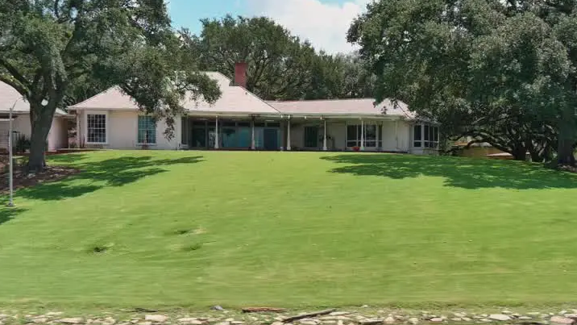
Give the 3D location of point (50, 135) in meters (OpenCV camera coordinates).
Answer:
(-16.53, -1.81, 52.40)

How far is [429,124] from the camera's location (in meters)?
54.2

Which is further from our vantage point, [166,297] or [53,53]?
[53,53]

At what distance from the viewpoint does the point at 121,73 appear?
3338 cm

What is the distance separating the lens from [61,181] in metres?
35.1

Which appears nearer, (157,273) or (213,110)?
(157,273)

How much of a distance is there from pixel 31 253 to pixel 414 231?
11.1m

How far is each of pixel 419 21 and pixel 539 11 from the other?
658cm

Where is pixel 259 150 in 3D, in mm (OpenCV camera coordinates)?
(-2133, -886, 53959)

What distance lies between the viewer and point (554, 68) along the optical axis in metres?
31.9

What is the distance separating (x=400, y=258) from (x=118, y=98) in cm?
3872

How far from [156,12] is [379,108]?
2289cm

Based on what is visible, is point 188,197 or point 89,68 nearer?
point 188,197

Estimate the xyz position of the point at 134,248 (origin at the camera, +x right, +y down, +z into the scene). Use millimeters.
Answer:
(-4446, 2526, 21307)

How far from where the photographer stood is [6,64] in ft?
114

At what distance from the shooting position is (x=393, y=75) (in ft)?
122

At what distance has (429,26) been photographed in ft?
112

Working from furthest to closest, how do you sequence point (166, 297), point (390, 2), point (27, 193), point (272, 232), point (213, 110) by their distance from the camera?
point (213, 110)
point (390, 2)
point (27, 193)
point (272, 232)
point (166, 297)

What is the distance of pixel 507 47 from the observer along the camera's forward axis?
32.2m

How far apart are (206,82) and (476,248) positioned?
23.9m

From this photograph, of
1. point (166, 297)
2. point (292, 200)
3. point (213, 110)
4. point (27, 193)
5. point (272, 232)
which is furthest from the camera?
point (213, 110)

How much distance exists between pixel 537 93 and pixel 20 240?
21.9 m

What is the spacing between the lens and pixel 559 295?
15199mm
